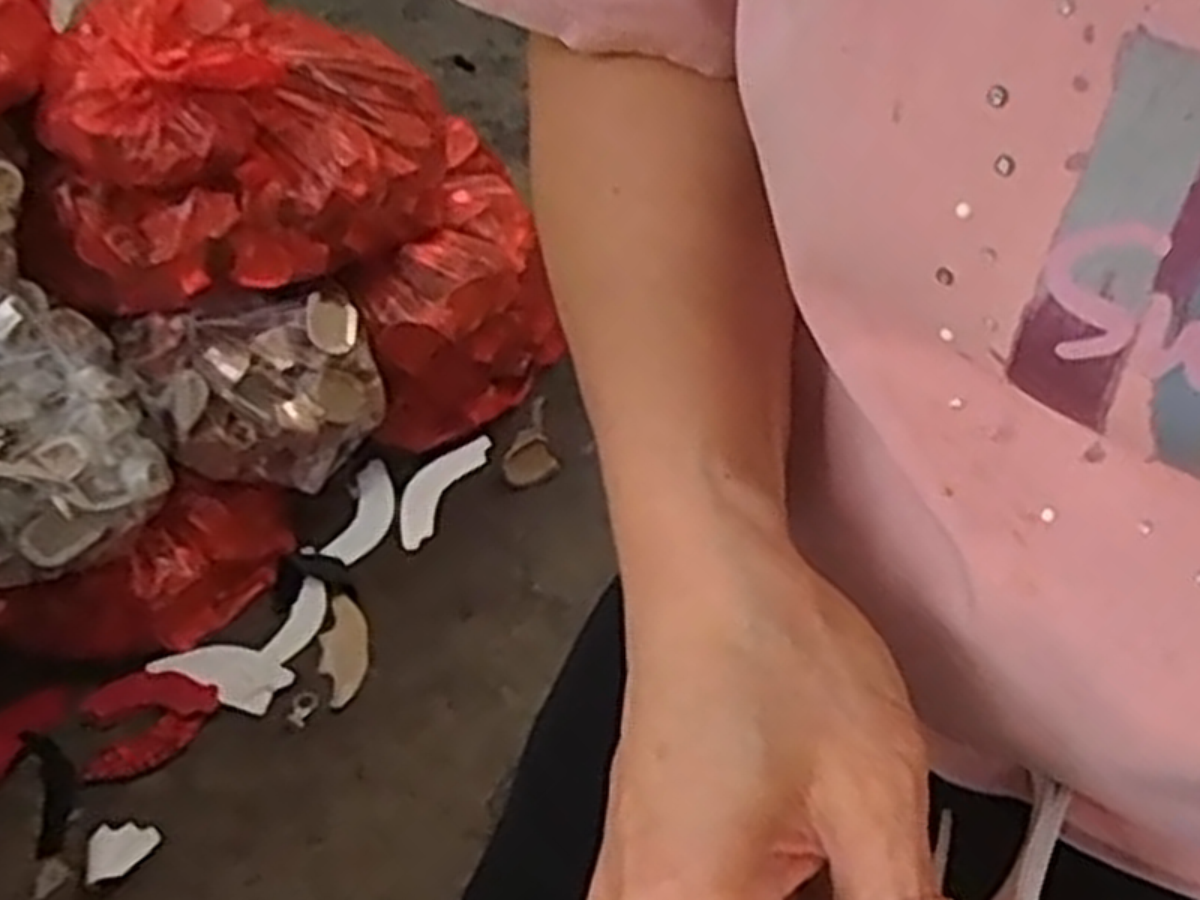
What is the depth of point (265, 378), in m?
0.966
